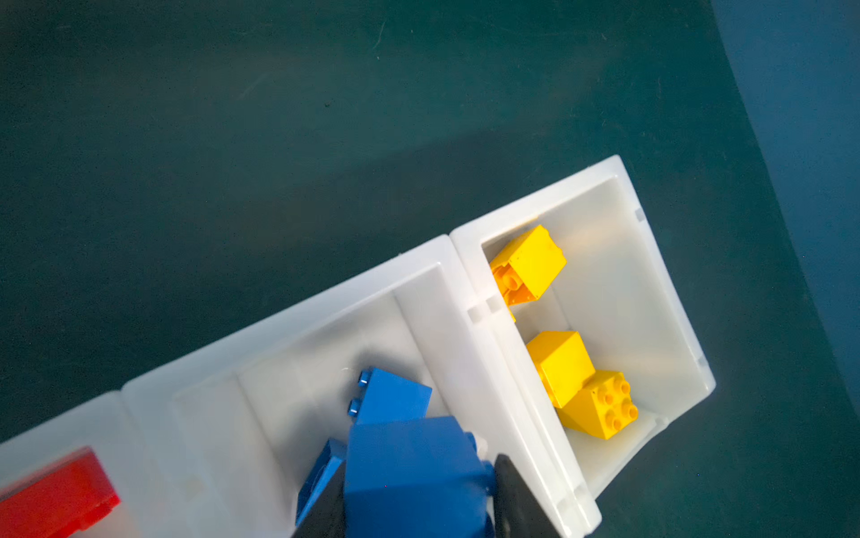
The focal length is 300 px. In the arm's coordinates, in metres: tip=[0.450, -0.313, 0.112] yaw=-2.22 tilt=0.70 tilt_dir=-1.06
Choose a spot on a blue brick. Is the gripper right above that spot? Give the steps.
Blue brick: pixel (415, 469)
Spot straight below the gripper: (422, 463)
Gap right in the picture ≈ -0.007 m
Gap up in the picture ≈ 0.005 m (measured parallel to the ground, though from here the point appears below the landing spot)
Picture right, in the arm's axes = (cos(yaw), sin(yaw)) = (cos(-2.22), sin(-2.22)) = (-0.605, -0.797)
Picture up, in the arm's axes = (-sin(yaw), cos(yaw)) = (0.797, -0.605)
Move = gap right × picture right + gap up × picture up = -0.007 × (-0.605, -0.797) + 0.005 × (0.797, -0.605) = (0.008, 0.003) m
New position = tip + move = (0.450, -0.313) + (0.008, 0.003) = (0.458, -0.310) m
Length of the move = √(0.008² + 0.003²) = 0.009 m
Lined up (within 0.02 m)? 0.009 < 0.02, so yes
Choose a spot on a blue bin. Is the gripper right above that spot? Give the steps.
Blue bin: pixel (298, 373)
Spot straight below the gripper: (422, 463)
Gap right in the picture ≈ -0.043 m
Gap up in the picture ≈ 0.020 m
Picture right, in the arm's axes = (cos(yaw), sin(yaw)) = (cos(-2.22), sin(-2.22)) = (-0.605, -0.797)
Picture up, in the arm's axes = (-sin(yaw), cos(yaw)) = (0.797, -0.605)
Move = gap right × picture right + gap up × picture up = -0.043 × (-0.605, -0.797) + 0.020 × (0.797, -0.605) = (0.042, 0.022) m
New position = tip + move = (0.450, -0.313) + (0.042, 0.022) = (0.492, -0.291) m
Length of the move = √(0.042² + 0.022²) = 0.047 m
Lined up (within 0.02 m)? 0.047 ≥ 0.02, so no
